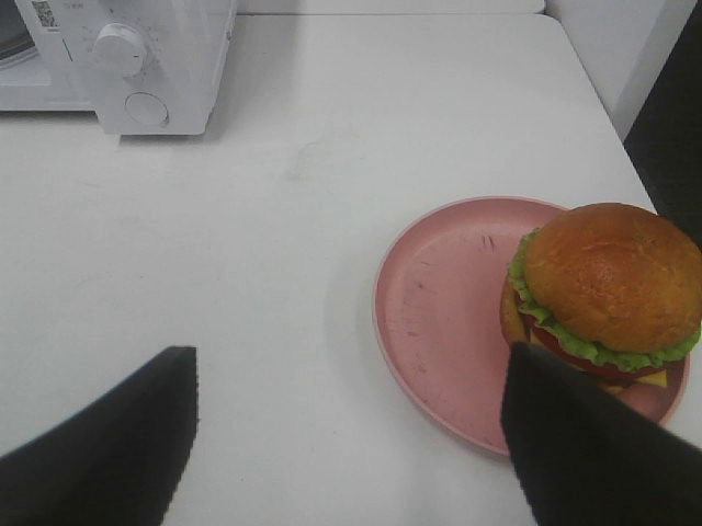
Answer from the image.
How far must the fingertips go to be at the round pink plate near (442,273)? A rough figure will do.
roughly 31 cm

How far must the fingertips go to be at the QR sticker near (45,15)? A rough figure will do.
roughly 42 cm

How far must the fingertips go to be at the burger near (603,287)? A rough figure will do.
roughly 23 cm

